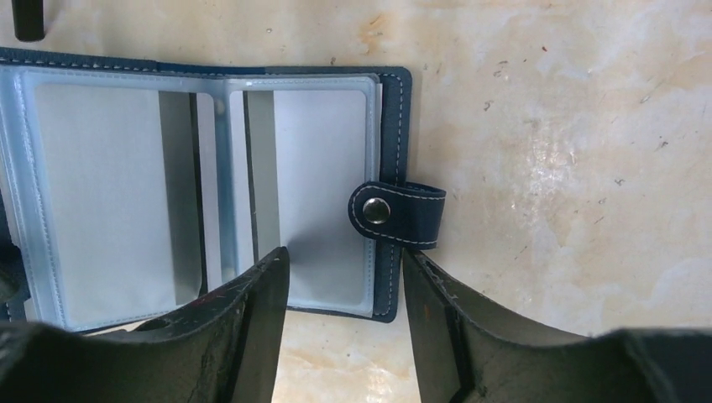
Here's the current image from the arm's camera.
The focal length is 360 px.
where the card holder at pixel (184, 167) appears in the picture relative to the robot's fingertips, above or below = Above.
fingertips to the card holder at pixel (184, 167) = 7 cm.
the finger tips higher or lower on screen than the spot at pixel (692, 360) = Higher.
